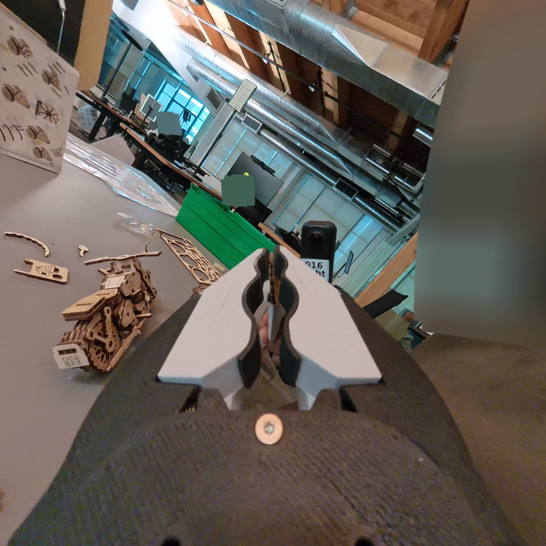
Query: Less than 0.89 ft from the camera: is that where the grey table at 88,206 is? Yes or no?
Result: no
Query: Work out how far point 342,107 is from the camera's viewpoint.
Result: 13.7 ft
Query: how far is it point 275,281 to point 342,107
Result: 17.1 ft
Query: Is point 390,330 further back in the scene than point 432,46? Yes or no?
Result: yes
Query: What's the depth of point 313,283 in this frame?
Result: 0.3 ft
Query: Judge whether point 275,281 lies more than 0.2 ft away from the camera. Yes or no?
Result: yes
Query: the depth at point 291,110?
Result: 15.7 ft
